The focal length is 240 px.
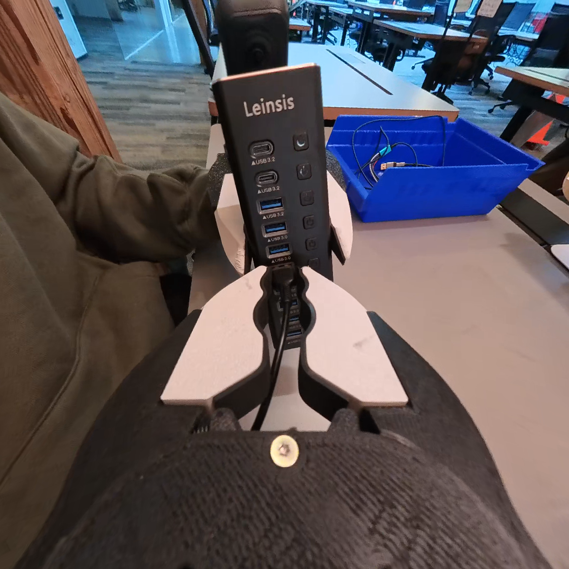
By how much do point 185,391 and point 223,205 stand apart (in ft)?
0.441

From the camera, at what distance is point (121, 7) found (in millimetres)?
3873

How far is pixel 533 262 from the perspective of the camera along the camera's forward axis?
387 mm

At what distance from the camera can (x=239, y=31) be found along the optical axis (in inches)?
5.72

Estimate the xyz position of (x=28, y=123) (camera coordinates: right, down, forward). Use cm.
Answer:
(-29.2, -18.3, 27.2)

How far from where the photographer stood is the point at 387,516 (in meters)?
0.042

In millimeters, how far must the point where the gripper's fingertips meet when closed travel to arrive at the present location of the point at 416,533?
118

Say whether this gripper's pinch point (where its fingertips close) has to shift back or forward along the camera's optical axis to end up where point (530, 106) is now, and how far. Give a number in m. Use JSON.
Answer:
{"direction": "forward", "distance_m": 1.397}

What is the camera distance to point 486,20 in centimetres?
247.5

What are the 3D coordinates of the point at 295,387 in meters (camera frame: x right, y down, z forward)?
(0.011, 0.104, 0.240)

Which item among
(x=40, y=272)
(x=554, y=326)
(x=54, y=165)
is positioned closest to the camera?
(x=40, y=272)

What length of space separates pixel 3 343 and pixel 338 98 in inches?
36.05

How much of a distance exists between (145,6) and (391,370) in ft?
21.449

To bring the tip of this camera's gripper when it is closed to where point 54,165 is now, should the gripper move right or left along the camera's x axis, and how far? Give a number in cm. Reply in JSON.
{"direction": "left", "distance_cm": 27.2}

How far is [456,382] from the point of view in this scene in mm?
255

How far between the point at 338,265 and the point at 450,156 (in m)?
0.430

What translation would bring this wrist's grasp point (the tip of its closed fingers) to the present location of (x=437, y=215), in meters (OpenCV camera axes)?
(0.281, -0.119, 0.295)

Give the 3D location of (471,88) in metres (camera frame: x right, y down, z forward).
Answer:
(3.306, -3.468, 4.217)

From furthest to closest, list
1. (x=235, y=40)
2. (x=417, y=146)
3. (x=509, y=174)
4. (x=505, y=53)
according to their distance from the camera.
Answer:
(x=505, y=53)
(x=417, y=146)
(x=509, y=174)
(x=235, y=40)

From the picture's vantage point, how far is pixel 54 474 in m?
0.156

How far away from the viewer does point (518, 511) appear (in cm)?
19.2

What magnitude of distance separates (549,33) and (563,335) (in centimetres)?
474.2

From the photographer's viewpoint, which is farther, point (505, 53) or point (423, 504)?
point (505, 53)

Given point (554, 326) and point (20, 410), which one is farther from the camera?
point (554, 326)

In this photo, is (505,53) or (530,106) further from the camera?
(505,53)

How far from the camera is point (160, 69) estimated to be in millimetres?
3740

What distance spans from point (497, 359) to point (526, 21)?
7251 mm
